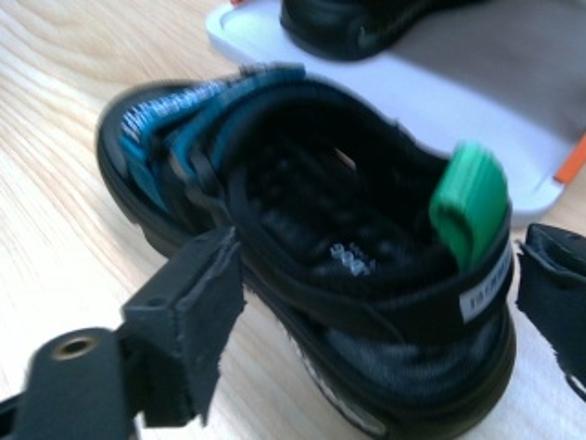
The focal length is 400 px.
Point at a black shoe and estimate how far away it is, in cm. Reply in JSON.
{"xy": [257, 151], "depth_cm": 10.7}
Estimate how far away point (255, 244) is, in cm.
10.0
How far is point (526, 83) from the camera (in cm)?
22.3
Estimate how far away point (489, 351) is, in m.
0.124
